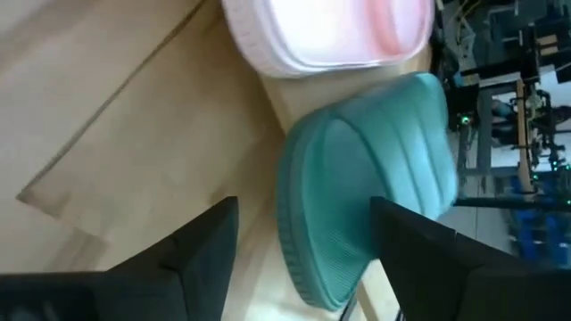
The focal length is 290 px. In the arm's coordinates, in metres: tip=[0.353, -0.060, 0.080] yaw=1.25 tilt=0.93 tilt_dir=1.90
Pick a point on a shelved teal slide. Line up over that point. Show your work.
Shelved teal slide: at (366, 186)
Going straight down, the gripper lands at: (187, 205)
Offset right in the picture ≈ 0.047 m
Offset up in the picture ≈ 0.010 m
Picture right, in the arm's axes = (cos(yaw), sin(yaw)) = (cos(1.25), sin(1.25)) = (0.315, 0.949)
Picture up, in the arm's axes = (-sin(yaw), cos(yaw)) = (-0.949, 0.315)
Move = offset right * picture right + offset up * picture up = 0.047 * (0.315, 0.949) + 0.010 * (-0.949, 0.315) = (0.005, 0.048) m
New position = tip + move = (0.353, -0.060) + (0.005, 0.048) = (0.358, -0.012) m
Length of the move = sqrt(0.005^2 + 0.048^2) = 0.048 m
Lined up before moving (within 0.02 m)? 0.048 >= 0.02, so no
